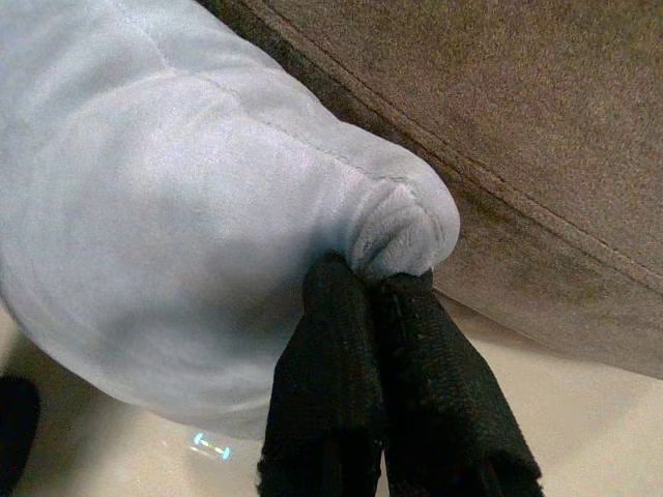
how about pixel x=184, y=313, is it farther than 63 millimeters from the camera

Yes.

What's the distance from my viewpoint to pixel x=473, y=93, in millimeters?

I'd say 140 millimeters.

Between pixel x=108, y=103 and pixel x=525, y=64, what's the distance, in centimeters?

Close to 12.6 centimeters.

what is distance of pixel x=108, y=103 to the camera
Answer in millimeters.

116 millimeters.

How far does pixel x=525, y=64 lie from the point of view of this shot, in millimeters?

Looks like 133 millimeters.

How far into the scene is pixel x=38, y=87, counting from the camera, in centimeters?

That's 12.4 centimeters.

